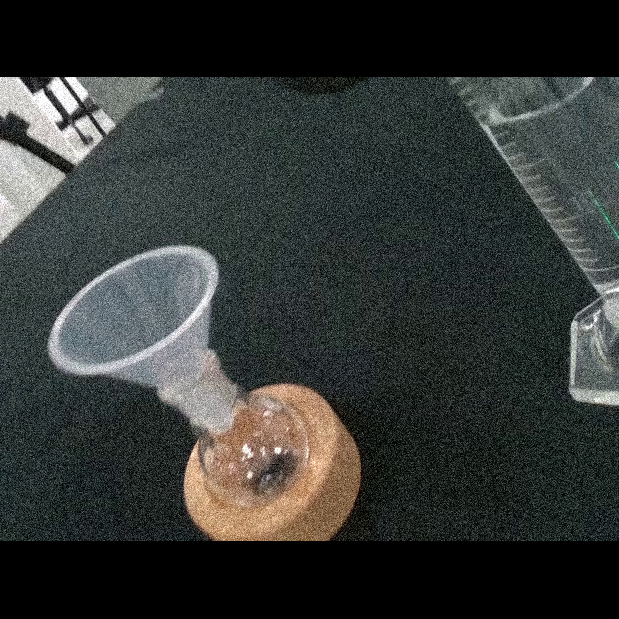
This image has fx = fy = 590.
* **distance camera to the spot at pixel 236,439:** 25 cm.
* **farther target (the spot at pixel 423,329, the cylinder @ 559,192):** The spot at pixel 423,329.
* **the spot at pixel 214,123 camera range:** 67 cm.
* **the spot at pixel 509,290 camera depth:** 31 cm.
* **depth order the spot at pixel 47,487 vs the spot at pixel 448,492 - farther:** The spot at pixel 47,487.
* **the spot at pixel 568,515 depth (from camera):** 23 cm.
